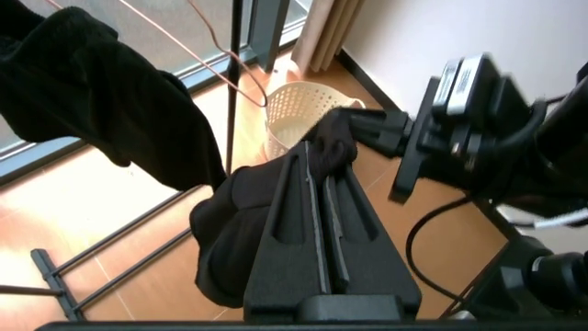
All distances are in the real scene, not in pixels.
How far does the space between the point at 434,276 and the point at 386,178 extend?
53.7 centimetres

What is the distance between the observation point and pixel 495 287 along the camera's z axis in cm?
50.9

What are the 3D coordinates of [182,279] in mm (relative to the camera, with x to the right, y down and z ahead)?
(-461, 476, 1249)

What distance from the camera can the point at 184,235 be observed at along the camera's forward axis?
1.319 meters

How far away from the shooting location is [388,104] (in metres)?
1.839

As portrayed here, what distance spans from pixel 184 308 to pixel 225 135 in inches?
33.30

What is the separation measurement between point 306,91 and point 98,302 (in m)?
1.239

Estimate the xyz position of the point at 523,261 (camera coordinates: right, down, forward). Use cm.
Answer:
(40.6, 16.7, 51.3)

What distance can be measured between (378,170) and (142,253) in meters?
1.237

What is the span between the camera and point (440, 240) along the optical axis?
1540 millimetres

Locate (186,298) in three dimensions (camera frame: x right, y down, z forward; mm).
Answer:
(-435, 544, 1218)

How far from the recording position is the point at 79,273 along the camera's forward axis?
1174mm

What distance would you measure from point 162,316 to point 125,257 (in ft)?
0.953

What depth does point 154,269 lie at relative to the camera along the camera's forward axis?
1.245 m

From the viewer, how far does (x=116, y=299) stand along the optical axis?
3.834 ft

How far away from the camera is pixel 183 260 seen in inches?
50.42

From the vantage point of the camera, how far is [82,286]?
45.78 inches
